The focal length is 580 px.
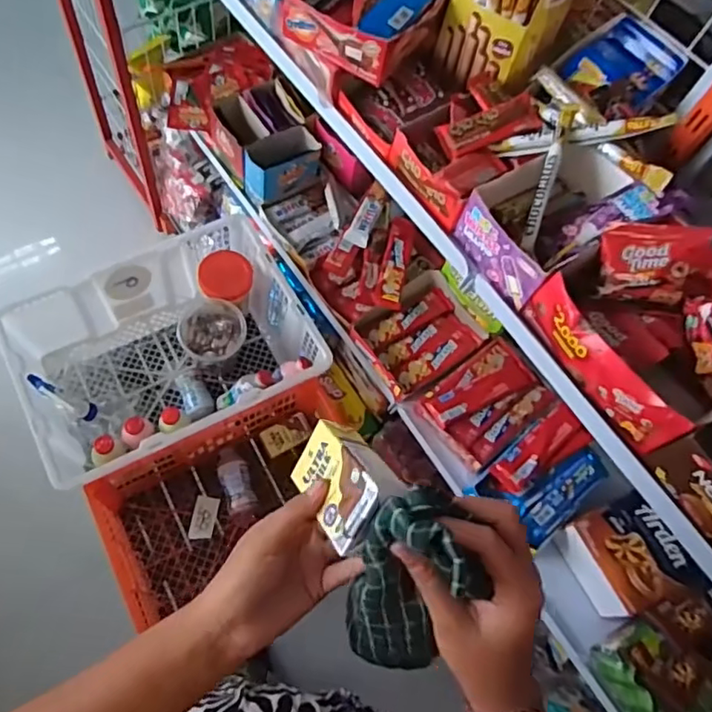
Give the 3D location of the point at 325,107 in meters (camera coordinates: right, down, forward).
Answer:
(-0.042, -0.308, 0.727)

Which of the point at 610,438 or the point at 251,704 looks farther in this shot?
the point at 610,438

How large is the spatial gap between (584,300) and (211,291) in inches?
24.13

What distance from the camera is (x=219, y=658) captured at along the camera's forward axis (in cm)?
35.4

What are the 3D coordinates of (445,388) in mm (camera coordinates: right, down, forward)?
(145, 55, 992)

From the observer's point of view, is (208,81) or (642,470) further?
(208,81)

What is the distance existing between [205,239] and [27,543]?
67.45 inches

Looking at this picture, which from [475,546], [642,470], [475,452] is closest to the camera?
[475,546]

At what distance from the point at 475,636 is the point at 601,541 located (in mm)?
616

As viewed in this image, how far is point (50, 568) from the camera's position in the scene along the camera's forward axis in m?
2.19

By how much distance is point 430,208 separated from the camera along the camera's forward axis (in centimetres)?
67.8

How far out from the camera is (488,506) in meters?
0.35

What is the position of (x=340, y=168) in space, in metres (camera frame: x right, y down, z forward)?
(-0.035, -0.354, 1.108)

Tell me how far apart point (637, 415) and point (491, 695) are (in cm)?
31.1

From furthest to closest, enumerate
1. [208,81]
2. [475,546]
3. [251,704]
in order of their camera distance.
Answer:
[208,81]
[251,704]
[475,546]

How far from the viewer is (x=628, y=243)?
594 mm

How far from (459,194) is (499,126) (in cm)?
11.6

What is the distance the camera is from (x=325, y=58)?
0.70 m

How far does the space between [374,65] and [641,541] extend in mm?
744

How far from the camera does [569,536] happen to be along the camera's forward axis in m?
0.92

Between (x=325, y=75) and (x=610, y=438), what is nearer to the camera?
(x=610, y=438)

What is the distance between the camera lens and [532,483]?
94.0 centimetres

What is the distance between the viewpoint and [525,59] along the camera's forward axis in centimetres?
70.0
